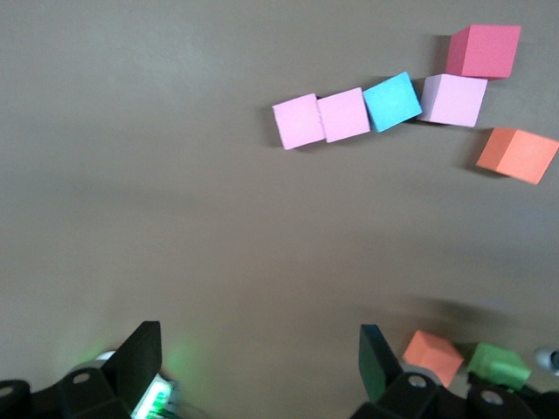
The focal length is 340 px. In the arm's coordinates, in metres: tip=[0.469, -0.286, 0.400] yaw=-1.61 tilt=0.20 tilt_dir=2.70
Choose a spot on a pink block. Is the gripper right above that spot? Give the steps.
Pink block: pixel (298, 117)
Spot straight below the gripper: (295, 185)
Error right in the image ≈ 0.008 m
Error up in the image ≈ 0.107 m
Image right, in the arm's axes = (cos(yaw), sin(yaw)) = (cos(-1.61), sin(-1.61)) = (-0.039, -0.999)
Image up, in the arm's axes = (-sin(yaw), cos(yaw)) = (0.999, -0.039)
Move = error right × image right + error up × image up = 0.008 × (-0.039, -0.999) + 0.107 × (0.999, -0.039) = (0.107, -0.012) m
Goal = tip + move = (0.469, -0.286) + (0.107, -0.012) = (0.576, -0.298) m
Distance to move = √(0.107² + (-0.012)²) = 0.108 m
Lined up (within 0.02 m)? 0.108 ≥ 0.02, so no
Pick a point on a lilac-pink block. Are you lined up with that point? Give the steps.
Lilac-pink block: pixel (451, 98)
Spot straight below the gripper: (295, 185)
Error right in the image ≈ 0.208 m
Error up in the image ≈ 0.129 m
Image right, in the arm's axes = (cos(yaw), sin(yaw)) = (cos(-1.61), sin(-1.61)) = (-0.039, -0.999)
Image up, in the arm's axes = (-sin(yaw), cos(yaw)) = (0.999, -0.039)
Move = error right × image right + error up × image up = 0.208 × (-0.039, -0.999) + 0.129 × (0.999, -0.039) = (0.121, -0.213) m
Goal = tip + move = (0.469, -0.286) + (0.121, -0.213) = (0.590, -0.499) m
Distance to move = √(0.121² + (-0.213)²) = 0.245 m
Lined up (within 0.02 m)? 0.245 ≥ 0.02, so no
